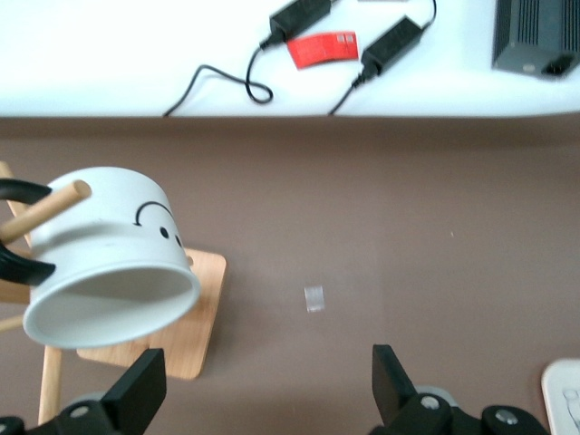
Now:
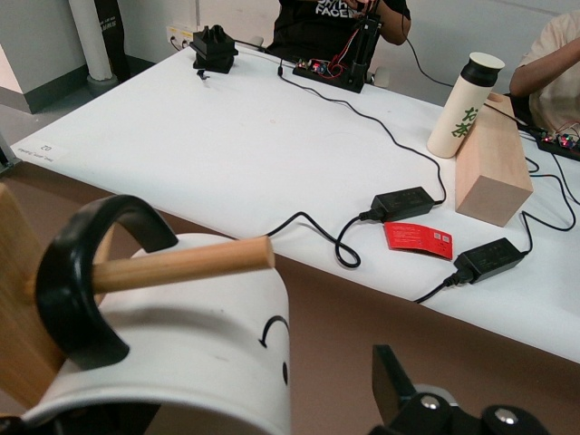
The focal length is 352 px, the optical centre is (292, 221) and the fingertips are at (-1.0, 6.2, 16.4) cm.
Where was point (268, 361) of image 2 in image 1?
[145, 232]
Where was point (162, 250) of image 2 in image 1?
[38, 202]
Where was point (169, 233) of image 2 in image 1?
[40, 187]
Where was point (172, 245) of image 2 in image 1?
[47, 193]
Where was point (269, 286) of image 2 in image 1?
[131, 187]
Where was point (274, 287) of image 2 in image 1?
[135, 185]
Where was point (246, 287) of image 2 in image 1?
[111, 196]
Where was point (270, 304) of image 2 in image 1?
[136, 198]
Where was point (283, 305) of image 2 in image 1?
[150, 193]
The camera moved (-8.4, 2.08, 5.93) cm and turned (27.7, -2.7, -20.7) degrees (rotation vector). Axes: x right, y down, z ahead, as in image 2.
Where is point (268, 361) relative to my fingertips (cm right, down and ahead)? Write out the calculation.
Same point in image 1: (145, 232)
Lens distortion: small
Corrected for the turn = (145, 232) rotated by (-27.7, 2.7, 20.7) degrees = (124, 355)
Disparity in x = 124 − 268 = -144 px
Pixels from centre = 124 − 292 = -168 px
Depth = (focal length × move right − pixels from centre × move ahead) ÷ disparity = (352 × (-8.4) − (-168) × 5.93) ÷ (-144) = (-2956.8 − (-996.24)) ÷ (-144) = -1960.56 ÷ (-144) = 13.6 cm
Right of the camera = (x − centre x) × depth ÷ focal length = (268 − 292) × 13.6 ÷ 352 = -0.9 cm
Down from the camera = (y − centre y) × depth ÷ focal length = (361 − 221) × 13.6 ÷ 352 = 5.4 cm
From the fingertips = (right, down, depth) − fingertips = (-0.9, 5.4, 13.6) − (-1.0, 6.2, 16.4) = (0.1, -0.8, -2.8) cm
Between the fingers? maybe
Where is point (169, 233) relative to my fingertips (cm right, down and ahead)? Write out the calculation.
Same point in image 1: (40, 187)
Lens distortion: small
Corrected for the turn = (40, 187) rotated by (-27.7, 2.7, 20.7) degrees = (59, 272)
Disparity in x = 59 − 169 = -110 px
Pixels from centre = 59 − 292 = -233 px
Depth = (focal length × move right − pixels from centre × move ahead) ÷ disparity = (352 × (-8.4) − (-233) × 5.93) ÷ (-110) = (-2956.8 − (-1381.69)) ÷ (-110) = -1575.11 ÷ (-110) = 14.3 cm
Right of the camera = (x − centre x) × depth ÷ focal length = (169 − 292) × 14.3 ÷ 352 = -5.0 cm
Down from the camera = (y − centre y) × depth ÷ focal length = (233 − 221) × 14.3 ÷ 352 = 0.5 cm
From the fingertips = (right, down, depth) − fingertips = (-5.0, 0.5, 14.3) − (-1.0, 6.2, 16.4) = (-4.0, -5.7, -2.1) cm
Between the fingers? no
